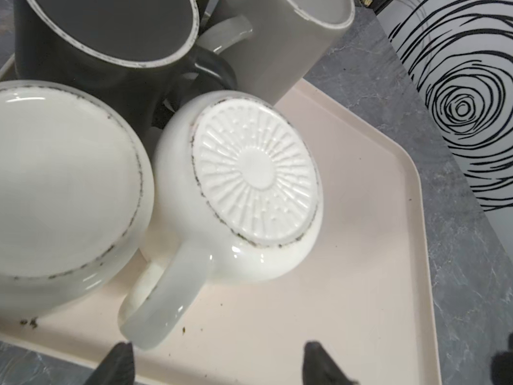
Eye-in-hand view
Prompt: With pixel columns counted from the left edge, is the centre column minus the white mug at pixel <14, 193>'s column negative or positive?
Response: positive

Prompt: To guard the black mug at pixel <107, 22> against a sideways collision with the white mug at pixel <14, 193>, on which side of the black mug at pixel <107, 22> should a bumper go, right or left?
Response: left

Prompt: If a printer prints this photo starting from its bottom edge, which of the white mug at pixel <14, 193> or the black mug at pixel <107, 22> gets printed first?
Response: the white mug

